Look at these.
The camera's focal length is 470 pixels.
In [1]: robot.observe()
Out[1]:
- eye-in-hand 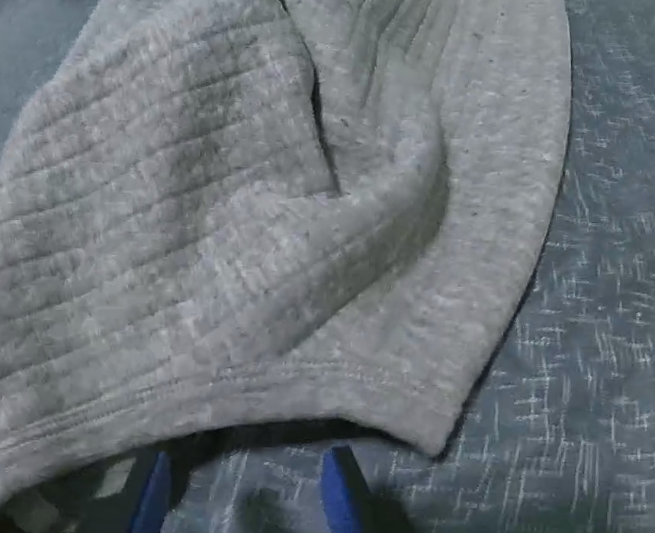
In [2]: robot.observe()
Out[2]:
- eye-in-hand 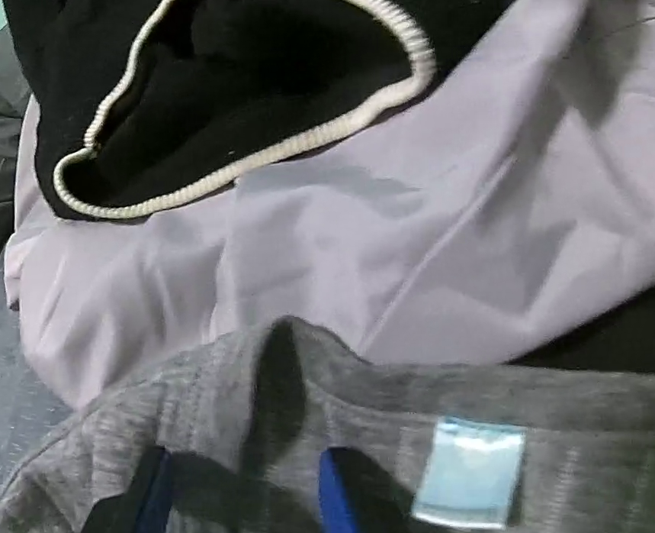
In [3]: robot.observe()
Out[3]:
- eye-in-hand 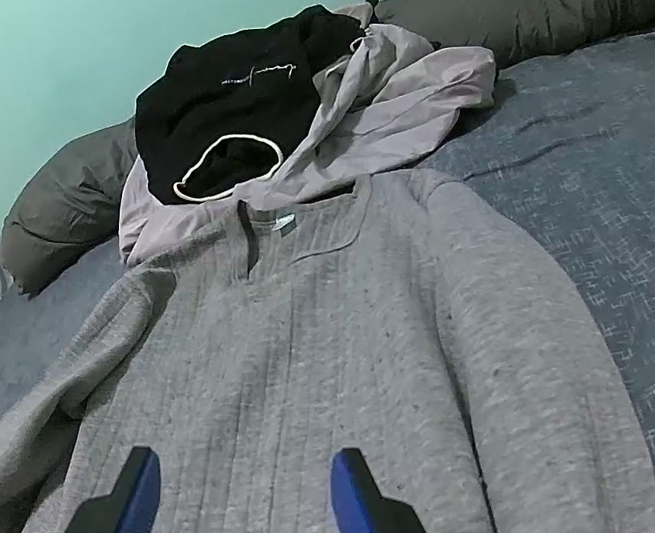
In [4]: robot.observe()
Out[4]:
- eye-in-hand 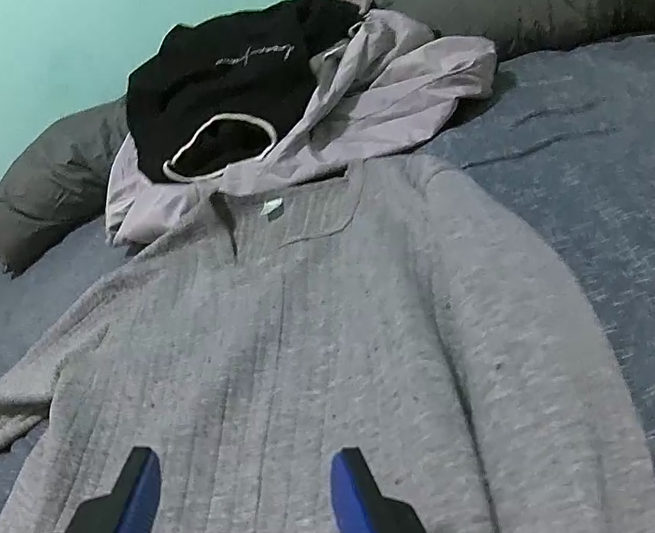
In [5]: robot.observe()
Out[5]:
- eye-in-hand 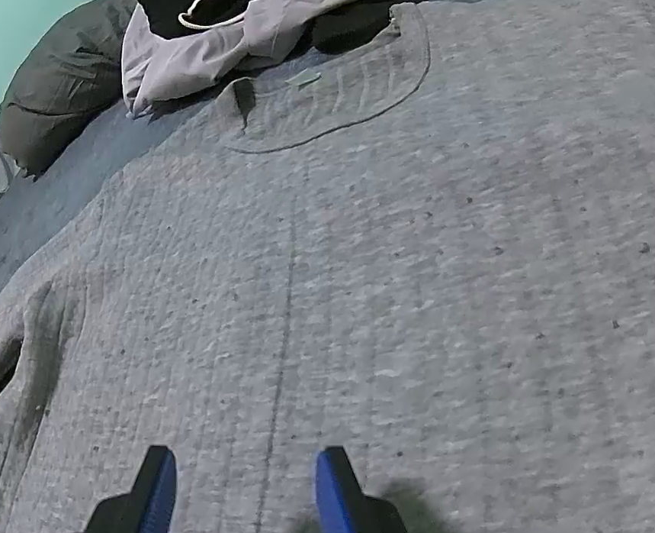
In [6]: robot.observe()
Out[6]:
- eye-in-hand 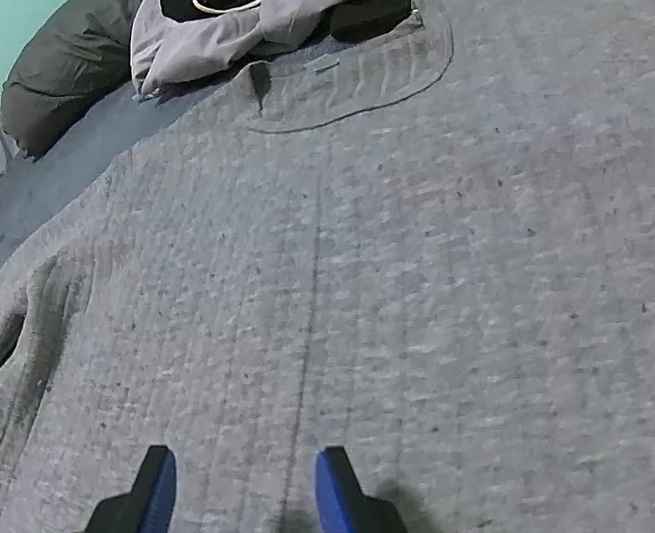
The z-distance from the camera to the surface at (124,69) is 824 mm.
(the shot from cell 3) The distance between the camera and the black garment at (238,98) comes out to 605 mm.
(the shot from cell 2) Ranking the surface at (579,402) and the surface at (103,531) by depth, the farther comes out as the surface at (579,402).
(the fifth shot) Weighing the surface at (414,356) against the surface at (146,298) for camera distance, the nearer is the surface at (414,356).
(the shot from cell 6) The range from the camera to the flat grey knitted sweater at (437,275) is 175 mm.
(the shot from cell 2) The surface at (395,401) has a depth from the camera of 115 mm.
